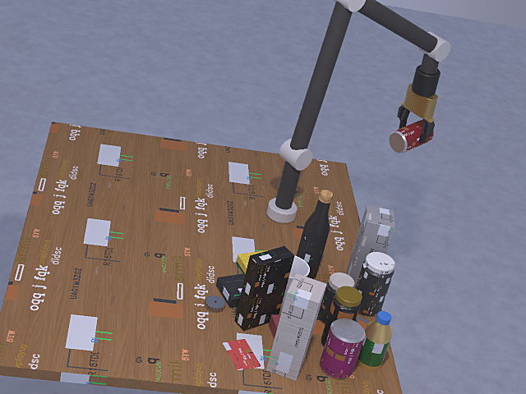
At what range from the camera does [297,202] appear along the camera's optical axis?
253.2 cm

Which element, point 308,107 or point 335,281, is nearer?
point 335,281

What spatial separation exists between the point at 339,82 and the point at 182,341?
3.51 meters

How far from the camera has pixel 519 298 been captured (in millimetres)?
3906

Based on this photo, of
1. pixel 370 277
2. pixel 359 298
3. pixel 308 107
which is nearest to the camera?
pixel 359 298

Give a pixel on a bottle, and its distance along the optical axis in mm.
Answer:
(316, 234), 2179 mm

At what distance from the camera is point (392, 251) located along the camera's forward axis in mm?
4009

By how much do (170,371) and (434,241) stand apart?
2.42 meters

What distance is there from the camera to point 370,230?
216.1 centimetres

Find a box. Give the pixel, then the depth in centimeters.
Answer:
[231,288], 212.8 centimeters

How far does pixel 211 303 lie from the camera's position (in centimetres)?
209.2

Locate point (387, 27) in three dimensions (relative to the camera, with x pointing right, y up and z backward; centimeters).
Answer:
(30.3, 41.3, -229.4)

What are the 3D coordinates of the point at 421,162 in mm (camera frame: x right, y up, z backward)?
(792, 175, -4722)

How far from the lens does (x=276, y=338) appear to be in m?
1.92

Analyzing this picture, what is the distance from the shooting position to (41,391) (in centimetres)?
296.9

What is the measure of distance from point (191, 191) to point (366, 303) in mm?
587

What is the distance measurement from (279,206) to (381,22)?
1.738 ft

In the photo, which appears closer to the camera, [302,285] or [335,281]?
[302,285]

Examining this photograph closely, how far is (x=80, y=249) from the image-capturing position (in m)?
2.18
